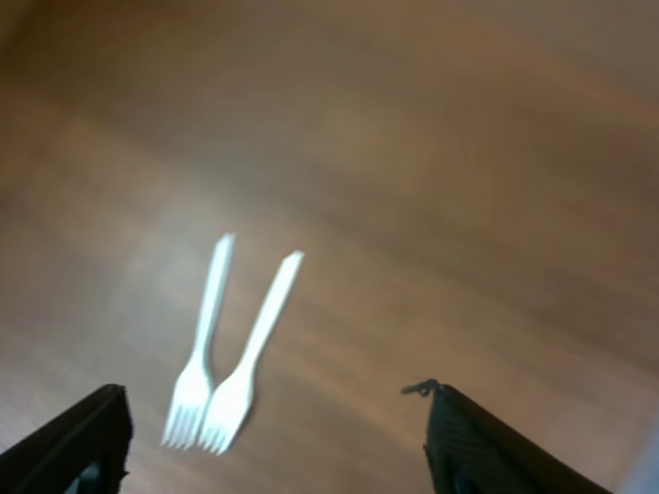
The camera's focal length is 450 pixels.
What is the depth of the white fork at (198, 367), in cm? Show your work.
Actual span: about 17.4 cm
Opposite edges: (179, 446), (231, 235)
Apparent span = sqrt((231 - 179)^2 + (446 - 235)^2) = 217 px
Depth = focal length * actual span / apparent span = 450 * 17.4 / 217 = 36.1 cm
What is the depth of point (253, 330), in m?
0.37
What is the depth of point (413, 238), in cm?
38.1
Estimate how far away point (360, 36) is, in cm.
43.0
